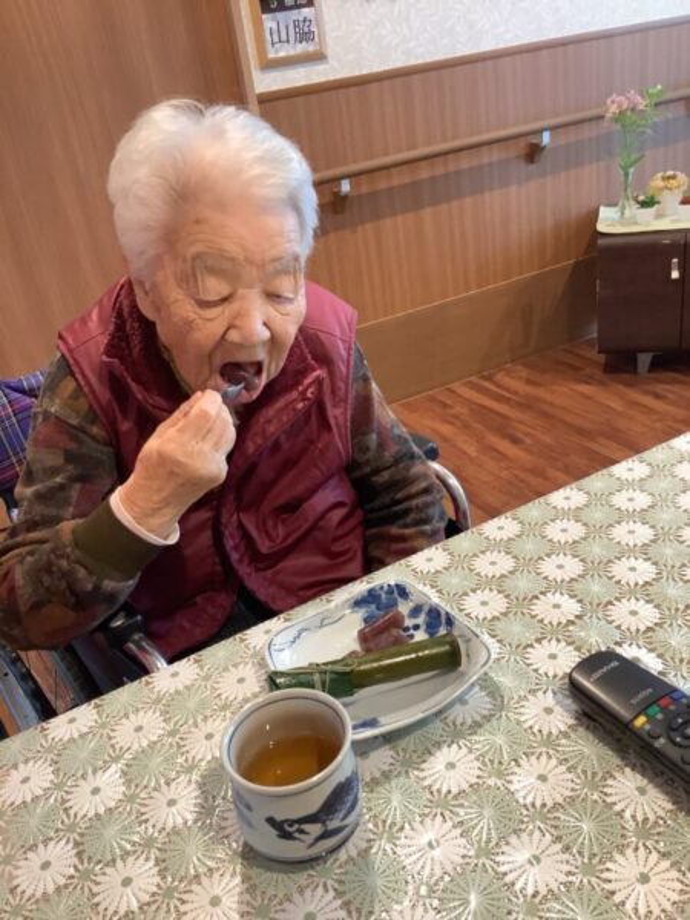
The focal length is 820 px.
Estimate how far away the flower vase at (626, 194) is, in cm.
262.1
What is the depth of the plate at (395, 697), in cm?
60.8
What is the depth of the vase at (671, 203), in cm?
260.1
